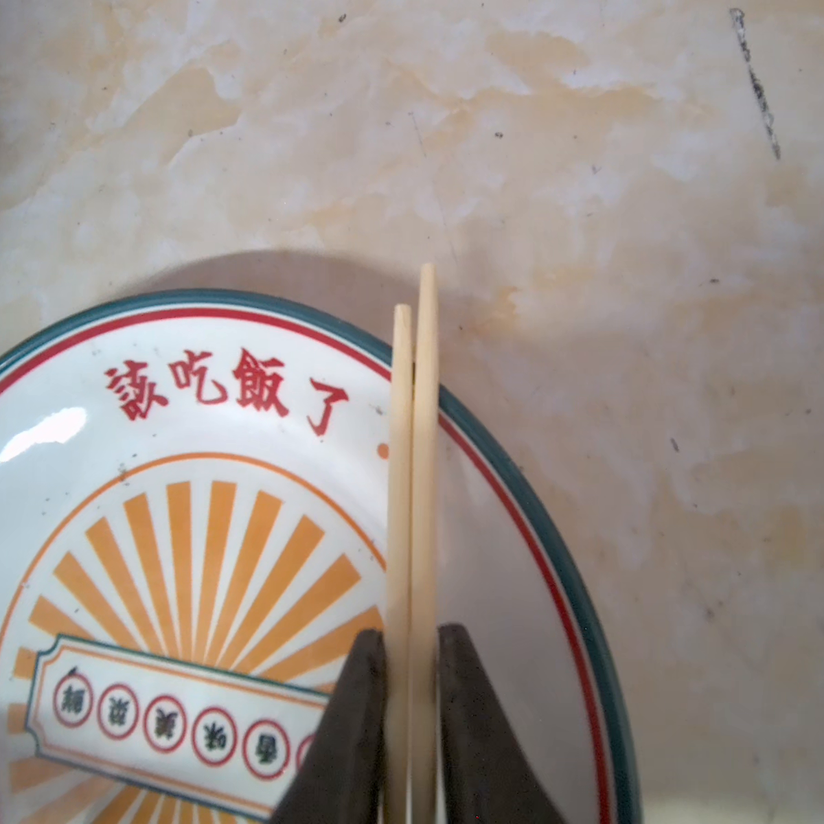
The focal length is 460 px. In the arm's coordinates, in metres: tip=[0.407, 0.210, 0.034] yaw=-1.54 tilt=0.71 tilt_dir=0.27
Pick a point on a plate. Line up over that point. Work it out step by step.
Plate: at (106, 593)
Spot straight below the gripper: (408, 668)
Gap right in the picture ≈ -0.088 m
Gap up in the picture ≈ 0.009 m
Picture right, in the arm's axes = (cos(yaw), sin(yaw)) = (cos(-1.54), sin(-1.54)) = (0.031, -1.000)
Picture up, in the arm's axes = (-sin(yaw), cos(yaw)) = (1.000, 0.031)
Move = gap right * picture right + gap up * picture up = -0.088 * (0.031, -1.000) + 0.009 * (1.000, 0.031) = (0.006, 0.088) m
Goal = tip + move = (0.407, 0.210) + (0.006, 0.088) = (0.413, 0.298) m
Distance to move = sqrt(0.006^2 + 0.088^2) = 0.088 m
Already lined up (within 0.02 m)? 0.088 >= 0.02, so no
